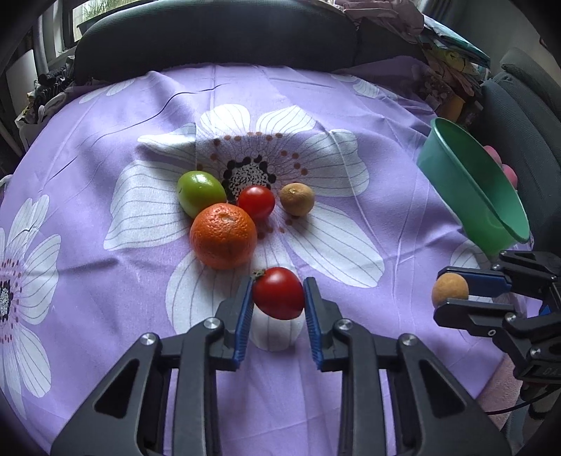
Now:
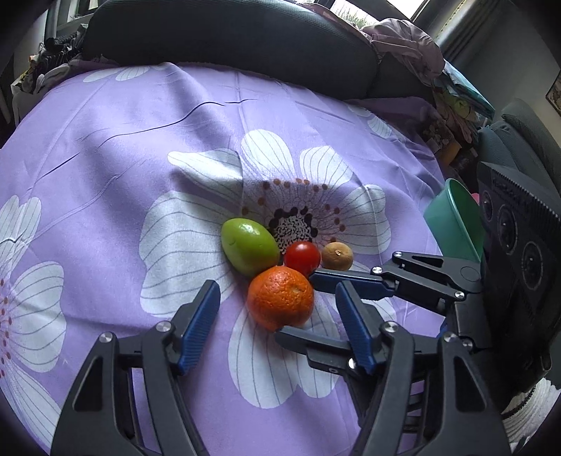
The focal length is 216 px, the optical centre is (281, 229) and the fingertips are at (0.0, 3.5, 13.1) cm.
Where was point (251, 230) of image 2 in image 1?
[197, 177]
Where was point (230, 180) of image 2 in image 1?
[185, 144]
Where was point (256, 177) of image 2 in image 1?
[208, 137]
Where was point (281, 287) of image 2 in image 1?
[211, 216]
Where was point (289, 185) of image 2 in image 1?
[240, 138]
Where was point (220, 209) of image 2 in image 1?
[178, 170]
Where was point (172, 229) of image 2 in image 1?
[132, 186]
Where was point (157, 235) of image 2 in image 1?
[121, 193]
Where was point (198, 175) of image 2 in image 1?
[158, 145]
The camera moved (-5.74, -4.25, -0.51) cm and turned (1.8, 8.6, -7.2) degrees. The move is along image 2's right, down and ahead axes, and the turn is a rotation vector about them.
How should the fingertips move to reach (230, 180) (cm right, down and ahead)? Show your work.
Same point in image 1: (185, 144)
Lens distortion: too large to triangulate
Estimated depth ≈ 15.2 cm
Right of the camera ≈ -3.7 cm
Down from the camera ≈ -3.6 cm
Offset = (right, down, depth) − fingertips = (-3.7, -3.6, 15.2) − (0.0, 3.5, 13.1) = (-3.7, -7.1, 2.1) cm
Would closing now pinch that exact spot? no
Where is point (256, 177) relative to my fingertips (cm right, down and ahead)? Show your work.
Same point in image 1: (208, 137)
Lens distortion: too large to triangulate
Estimated depth ≈ 16.1 cm
Right of the camera = (x − centre x) × depth ÷ focal length = (256 − 281) × 16.1 ÷ 216 = -1.9 cm
Down from the camera = (y − centre y) × depth ÷ focal length = (177 − 229) × 16.1 ÷ 216 = -3.9 cm
Offset = (right, down, depth) − fingertips = (-1.9, -3.9, 16.1) − (0.0, 3.5, 13.1) = (-1.9, -7.4, 3.0) cm
Would closing now pinch that exact spot? no
